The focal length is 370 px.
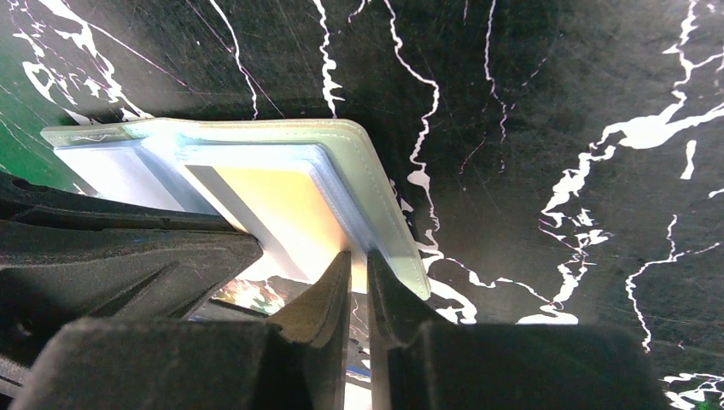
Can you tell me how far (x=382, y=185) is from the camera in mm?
116

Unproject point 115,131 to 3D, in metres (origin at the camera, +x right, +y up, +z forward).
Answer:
(-0.097, 0.030, 0.144)

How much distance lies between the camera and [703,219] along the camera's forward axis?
90 millimetres

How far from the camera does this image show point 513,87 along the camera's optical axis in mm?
81

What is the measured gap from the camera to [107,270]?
12.3 centimetres

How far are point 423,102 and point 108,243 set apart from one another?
10.9 centimetres

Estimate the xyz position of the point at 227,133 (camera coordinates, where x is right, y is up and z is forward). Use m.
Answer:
(-0.044, 0.024, 0.120)

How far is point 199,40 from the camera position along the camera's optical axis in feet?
0.327

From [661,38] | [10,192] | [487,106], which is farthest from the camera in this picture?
[10,192]

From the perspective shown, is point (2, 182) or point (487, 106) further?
point (2, 182)

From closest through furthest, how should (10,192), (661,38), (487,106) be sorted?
(661,38) < (487,106) < (10,192)

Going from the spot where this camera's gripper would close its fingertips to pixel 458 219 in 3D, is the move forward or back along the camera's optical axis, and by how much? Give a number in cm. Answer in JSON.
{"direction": "back", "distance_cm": 2.7}

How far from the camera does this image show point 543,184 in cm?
9.9

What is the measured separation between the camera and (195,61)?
0.349 ft

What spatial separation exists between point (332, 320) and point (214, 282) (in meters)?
0.089

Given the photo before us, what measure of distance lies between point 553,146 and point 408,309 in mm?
52

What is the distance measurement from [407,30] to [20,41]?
5.41 inches

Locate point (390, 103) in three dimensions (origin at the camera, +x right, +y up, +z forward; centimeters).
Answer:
(0.7, 2.7, 9.5)

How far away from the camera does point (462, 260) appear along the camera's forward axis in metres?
0.140

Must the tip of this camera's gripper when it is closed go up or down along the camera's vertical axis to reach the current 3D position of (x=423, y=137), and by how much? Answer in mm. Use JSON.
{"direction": "up", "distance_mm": 37}

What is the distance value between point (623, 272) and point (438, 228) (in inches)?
2.31

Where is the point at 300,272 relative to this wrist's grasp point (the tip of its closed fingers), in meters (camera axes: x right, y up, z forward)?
(-0.022, -0.013, 0.028)

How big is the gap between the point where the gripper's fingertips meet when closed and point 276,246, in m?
0.032

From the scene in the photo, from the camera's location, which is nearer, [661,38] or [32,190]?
[661,38]

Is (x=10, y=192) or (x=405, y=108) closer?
(x=405, y=108)

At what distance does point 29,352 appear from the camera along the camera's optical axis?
0.103ft
